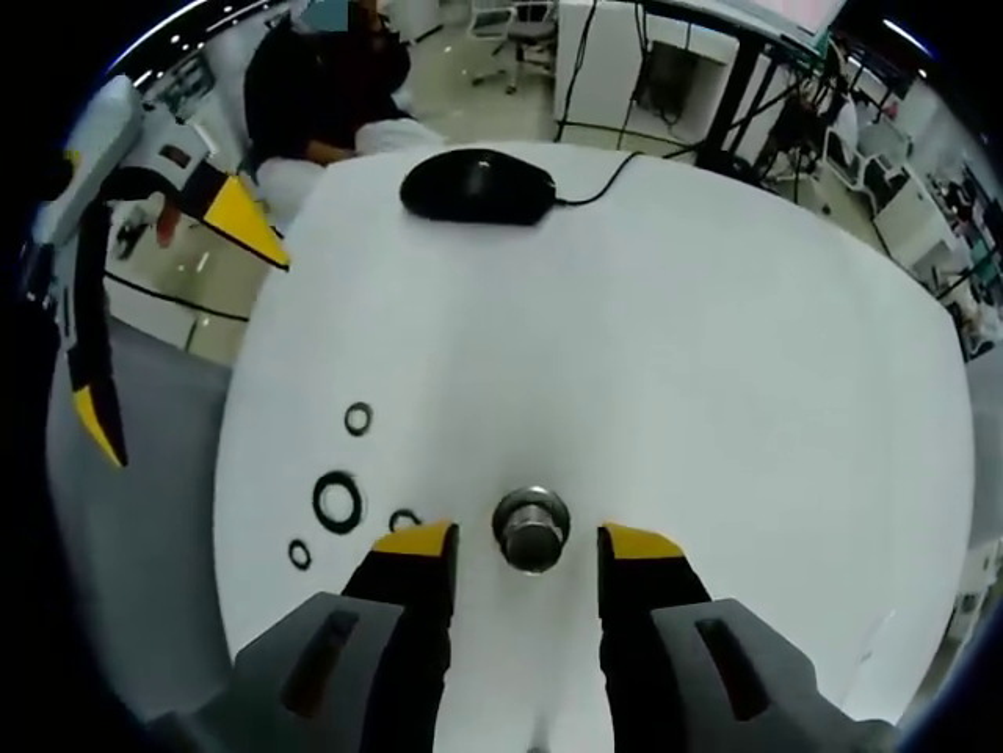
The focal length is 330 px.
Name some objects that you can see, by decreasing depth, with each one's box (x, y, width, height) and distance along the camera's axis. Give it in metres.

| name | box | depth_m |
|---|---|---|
| black computer mouse | [400, 149, 156, 77] | 0.193 |
| black rubber ring | [312, 471, 52, 64] | 0.165 |
| black rubber ring | [492, 493, 78, 53] | 0.143 |
| metal cylinder | [492, 486, 78, 88] | 0.093 |

